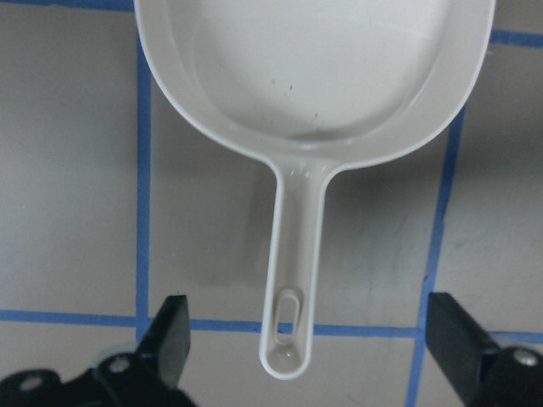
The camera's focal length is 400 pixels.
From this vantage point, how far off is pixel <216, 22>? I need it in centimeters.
26.8cm
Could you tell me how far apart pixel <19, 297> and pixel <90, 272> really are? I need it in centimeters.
6.0cm
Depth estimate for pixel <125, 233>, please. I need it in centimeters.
30.1cm
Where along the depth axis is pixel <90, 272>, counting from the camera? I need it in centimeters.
30.5cm
